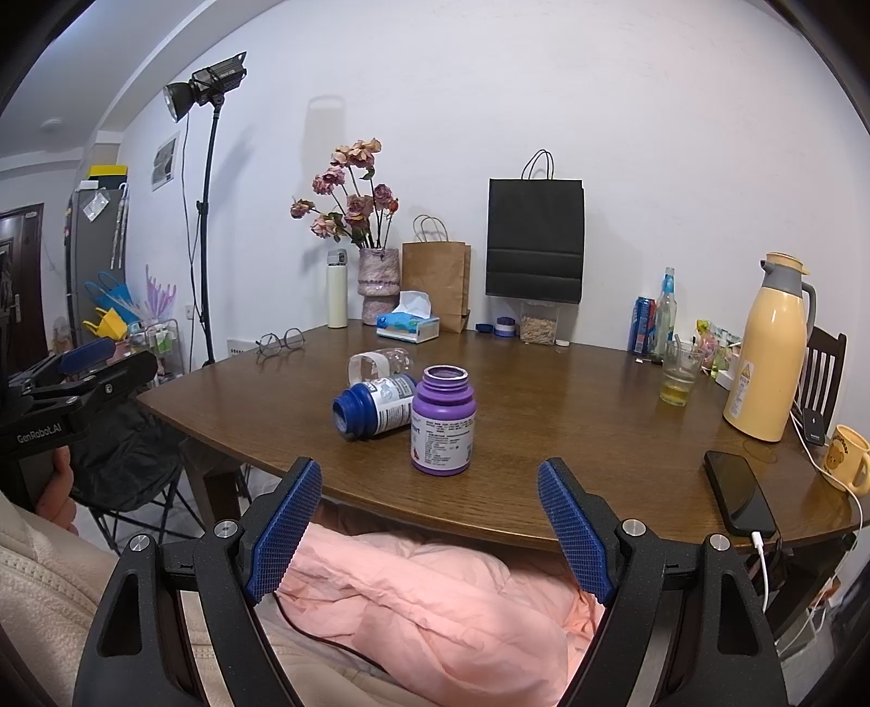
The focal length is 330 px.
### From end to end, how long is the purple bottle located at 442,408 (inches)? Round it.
It's about 4 in long.

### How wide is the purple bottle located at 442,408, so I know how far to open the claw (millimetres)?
roughly 60 mm

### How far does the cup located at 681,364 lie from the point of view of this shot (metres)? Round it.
It's about 0.48 m away.

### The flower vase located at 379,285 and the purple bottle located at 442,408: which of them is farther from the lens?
The farther one is the flower vase.

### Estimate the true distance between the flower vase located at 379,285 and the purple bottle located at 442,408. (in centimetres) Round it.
Straight line: 75 cm.

